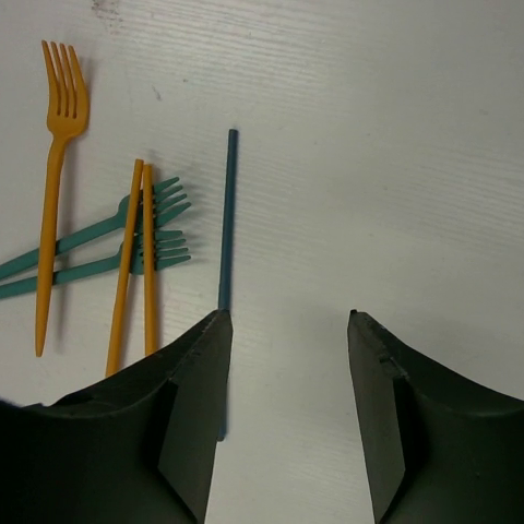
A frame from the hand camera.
How far across, left or right, is the teal handle seen at (226, 219) from the jaws?
That's 3.4 cm to the left.
so is the orange fork seen at (52, 219) left of the tool tip or what
Yes.
What's the approach-axis offset to the orange fork seen at (52, 219) from the fingertips?
9.2 cm from the fingertips.
Along the line the hand is pointing, how far ahead of the fingertips does the teal handle seen at (226, 219) lie?
Roughly 9.0 cm.
